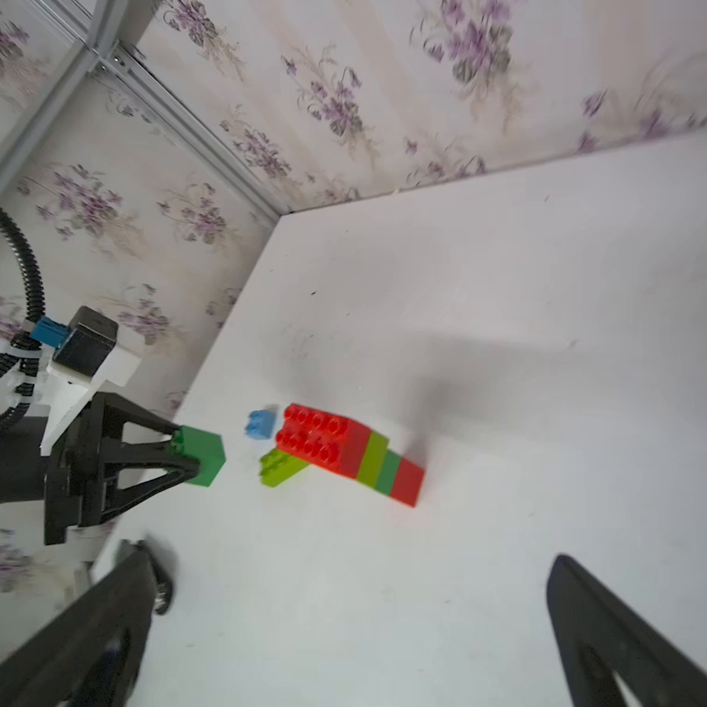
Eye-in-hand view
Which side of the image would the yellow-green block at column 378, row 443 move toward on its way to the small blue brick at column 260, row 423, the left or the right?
Left
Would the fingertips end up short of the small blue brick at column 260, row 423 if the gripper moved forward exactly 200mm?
Yes
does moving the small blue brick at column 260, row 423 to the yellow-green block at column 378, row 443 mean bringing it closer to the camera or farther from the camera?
Closer
